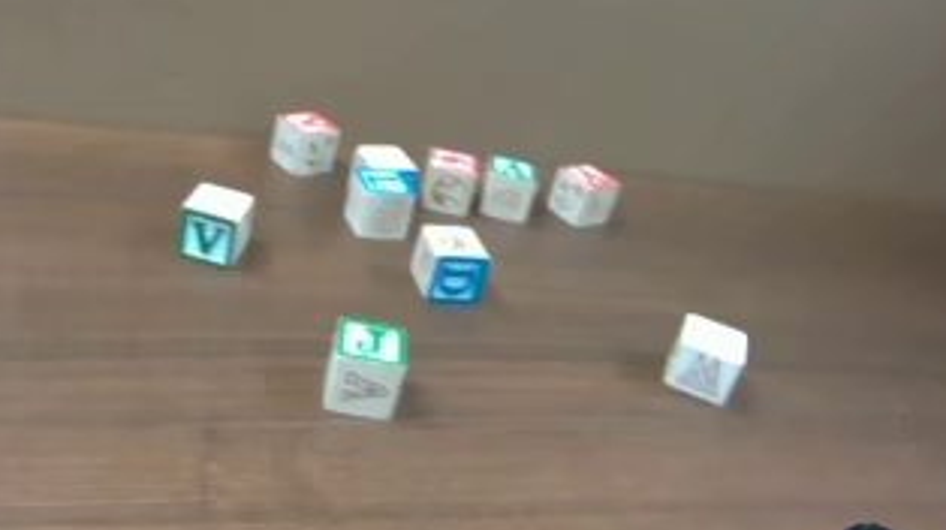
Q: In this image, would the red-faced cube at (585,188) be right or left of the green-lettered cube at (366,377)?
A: right
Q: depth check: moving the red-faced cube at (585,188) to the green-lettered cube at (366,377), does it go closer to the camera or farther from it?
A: closer
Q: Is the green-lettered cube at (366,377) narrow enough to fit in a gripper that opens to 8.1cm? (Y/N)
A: Y
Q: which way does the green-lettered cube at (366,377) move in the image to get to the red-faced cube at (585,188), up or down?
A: up
